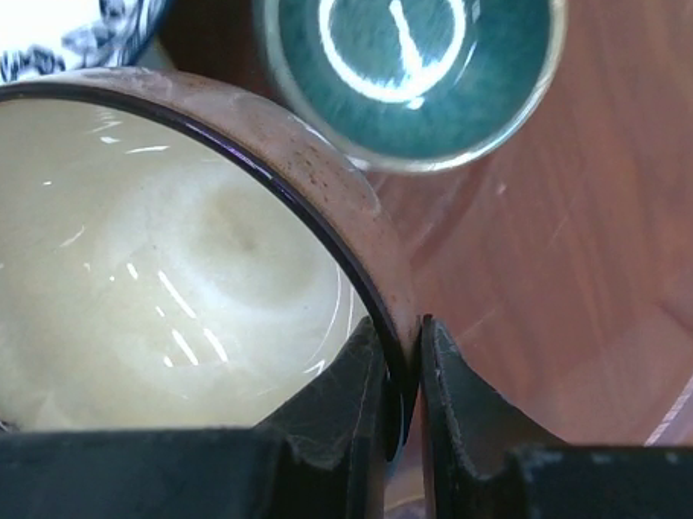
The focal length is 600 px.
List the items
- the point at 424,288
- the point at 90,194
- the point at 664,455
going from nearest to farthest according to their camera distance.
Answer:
1. the point at 664,455
2. the point at 90,194
3. the point at 424,288

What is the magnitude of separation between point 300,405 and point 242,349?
0.342 feet

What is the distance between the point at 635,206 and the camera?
29.7 centimetres

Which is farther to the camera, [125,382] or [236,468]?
[125,382]

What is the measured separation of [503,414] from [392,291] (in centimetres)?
4.6

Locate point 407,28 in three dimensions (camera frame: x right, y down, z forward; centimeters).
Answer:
(2.6, -9.7, 24.8)

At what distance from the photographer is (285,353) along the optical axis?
186 millimetres

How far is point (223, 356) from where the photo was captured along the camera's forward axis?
0.629 ft

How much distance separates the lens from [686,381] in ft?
1.131

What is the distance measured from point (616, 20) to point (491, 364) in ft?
0.622

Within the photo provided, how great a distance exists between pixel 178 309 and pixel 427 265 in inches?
5.91

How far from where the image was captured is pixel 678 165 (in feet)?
0.944

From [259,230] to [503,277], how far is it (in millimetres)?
169

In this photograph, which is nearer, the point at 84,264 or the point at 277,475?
the point at 277,475

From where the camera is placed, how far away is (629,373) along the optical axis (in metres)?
0.341

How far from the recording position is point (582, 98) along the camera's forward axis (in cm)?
27.3

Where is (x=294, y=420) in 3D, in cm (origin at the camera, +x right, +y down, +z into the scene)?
(-0.7, 2.2, 8.3)

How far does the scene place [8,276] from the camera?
0.174 metres

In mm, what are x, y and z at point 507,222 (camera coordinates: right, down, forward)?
(82, -19, 300)

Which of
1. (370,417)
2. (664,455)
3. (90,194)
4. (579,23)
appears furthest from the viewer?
(579,23)

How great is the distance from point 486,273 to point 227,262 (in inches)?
6.46

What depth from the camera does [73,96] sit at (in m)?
0.116

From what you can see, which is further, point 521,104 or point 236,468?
point 521,104
